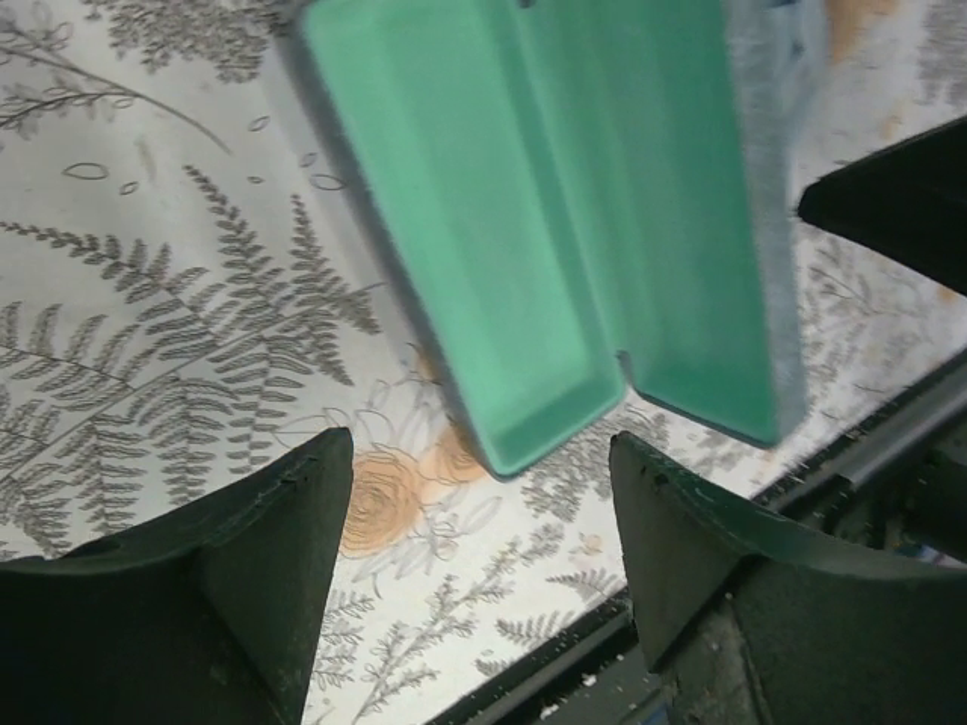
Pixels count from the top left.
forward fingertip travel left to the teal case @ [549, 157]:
10cm
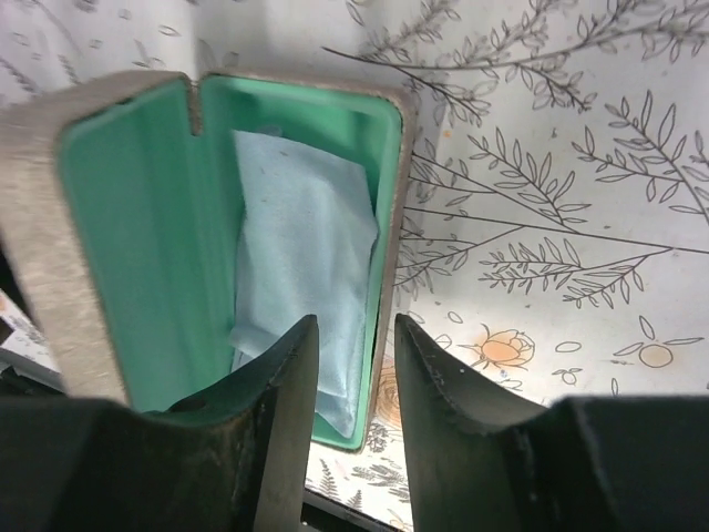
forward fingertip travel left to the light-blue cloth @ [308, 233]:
2cm
